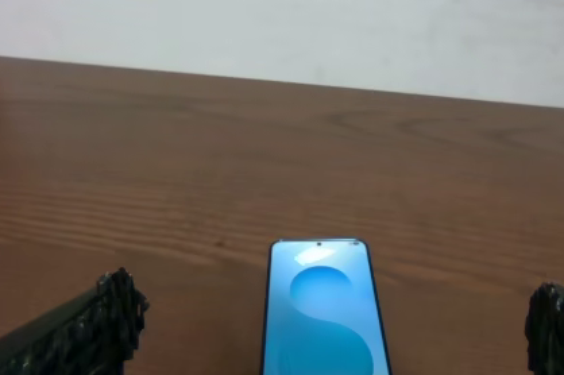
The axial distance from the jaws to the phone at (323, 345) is 4.5 in.
